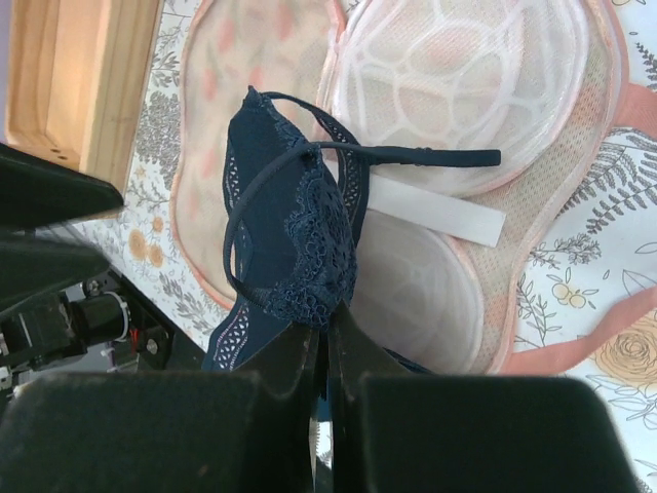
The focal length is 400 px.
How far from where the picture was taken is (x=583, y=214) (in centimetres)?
22.9

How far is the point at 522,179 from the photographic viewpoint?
0.230 meters

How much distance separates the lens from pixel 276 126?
0.159 metres

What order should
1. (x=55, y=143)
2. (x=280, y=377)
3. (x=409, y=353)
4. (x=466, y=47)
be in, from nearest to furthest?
(x=280, y=377), (x=466, y=47), (x=409, y=353), (x=55, y=143)

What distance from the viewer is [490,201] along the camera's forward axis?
0.795ft

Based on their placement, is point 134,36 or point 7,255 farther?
point 134,36

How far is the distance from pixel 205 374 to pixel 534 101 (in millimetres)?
245

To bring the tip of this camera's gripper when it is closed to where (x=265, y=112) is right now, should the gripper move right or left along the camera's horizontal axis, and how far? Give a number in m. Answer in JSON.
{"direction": "left", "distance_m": 0.024}

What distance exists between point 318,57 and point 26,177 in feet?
0.752

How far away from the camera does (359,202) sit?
0.270 metres

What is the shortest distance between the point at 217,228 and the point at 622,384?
35.3 centimetres

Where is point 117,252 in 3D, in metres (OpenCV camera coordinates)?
(-0.283, 0.001, 0.536)

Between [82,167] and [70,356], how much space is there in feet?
0.706

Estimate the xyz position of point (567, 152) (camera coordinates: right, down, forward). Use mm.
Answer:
(129, -53, 217)

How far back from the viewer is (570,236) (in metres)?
0.235

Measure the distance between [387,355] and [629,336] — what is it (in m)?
0.209

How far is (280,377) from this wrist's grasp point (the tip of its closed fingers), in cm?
7.5

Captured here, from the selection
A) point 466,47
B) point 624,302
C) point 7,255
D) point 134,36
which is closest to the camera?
point 7,255

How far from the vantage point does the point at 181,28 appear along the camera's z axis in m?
0.402

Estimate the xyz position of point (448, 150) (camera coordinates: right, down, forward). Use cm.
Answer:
(7.5, -6.3, 25.3)

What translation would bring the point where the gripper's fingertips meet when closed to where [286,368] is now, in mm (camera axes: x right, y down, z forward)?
(-7, 4, -68)

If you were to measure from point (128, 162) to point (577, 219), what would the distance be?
0.469 metres

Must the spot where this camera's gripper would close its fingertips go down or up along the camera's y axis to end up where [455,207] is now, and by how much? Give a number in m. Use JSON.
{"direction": "up", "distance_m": 0.046}

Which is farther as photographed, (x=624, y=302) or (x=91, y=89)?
(x=91, y=89)

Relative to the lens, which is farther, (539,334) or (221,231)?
(221,231)

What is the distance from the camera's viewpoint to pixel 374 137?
278 millimetres

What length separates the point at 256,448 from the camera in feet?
0.124
